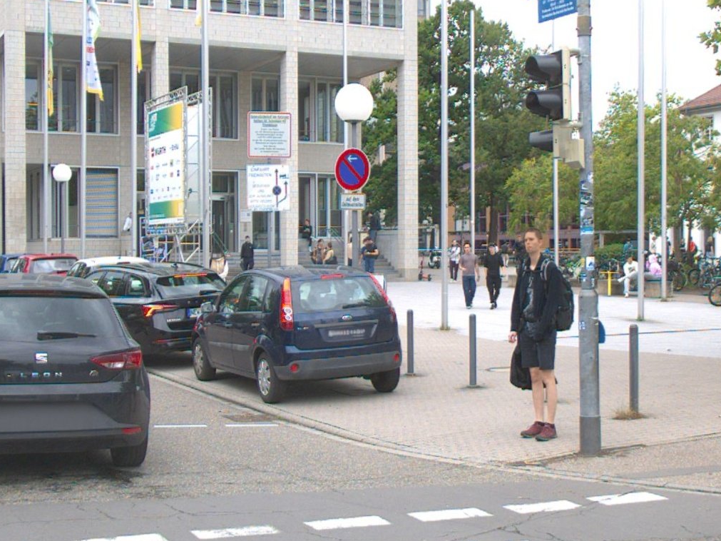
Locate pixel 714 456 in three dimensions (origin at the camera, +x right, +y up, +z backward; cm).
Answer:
(279, -140, -917)

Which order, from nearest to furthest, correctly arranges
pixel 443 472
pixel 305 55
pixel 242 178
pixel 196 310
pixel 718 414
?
pixel 443 472 → pixel 718 414 → pixel 196 310 → pixel 305 55 → pixel 242 178

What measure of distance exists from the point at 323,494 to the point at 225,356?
6.84m

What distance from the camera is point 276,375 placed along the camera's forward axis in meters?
12.8

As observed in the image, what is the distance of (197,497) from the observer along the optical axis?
7.73m

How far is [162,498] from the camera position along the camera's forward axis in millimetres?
7731

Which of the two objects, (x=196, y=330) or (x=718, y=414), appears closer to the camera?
(x=718, y=414)

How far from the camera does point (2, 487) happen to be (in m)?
8.05

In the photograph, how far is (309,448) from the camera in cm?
1003

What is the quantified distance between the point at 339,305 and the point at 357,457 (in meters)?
3.62

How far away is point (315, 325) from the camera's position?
12.8 metres

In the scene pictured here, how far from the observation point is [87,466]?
29.3ft

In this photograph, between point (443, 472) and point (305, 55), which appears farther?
point (305, 55)

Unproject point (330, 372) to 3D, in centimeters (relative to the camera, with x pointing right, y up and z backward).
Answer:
(-34, -108, -1277)

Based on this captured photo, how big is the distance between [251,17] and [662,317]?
81.3 ft

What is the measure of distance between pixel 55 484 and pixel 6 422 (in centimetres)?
94

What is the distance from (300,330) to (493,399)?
7.30 ft

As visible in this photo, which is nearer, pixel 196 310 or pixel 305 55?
pixel 196 310

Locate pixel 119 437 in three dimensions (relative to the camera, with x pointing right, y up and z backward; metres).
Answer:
(-1.66, -1.10, -7.89)

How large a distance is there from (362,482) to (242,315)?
5.81 metres

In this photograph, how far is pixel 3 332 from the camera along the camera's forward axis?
7784 millimetres

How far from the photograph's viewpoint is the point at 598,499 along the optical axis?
25.1 feet

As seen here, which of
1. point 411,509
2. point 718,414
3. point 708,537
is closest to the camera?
point 708,537
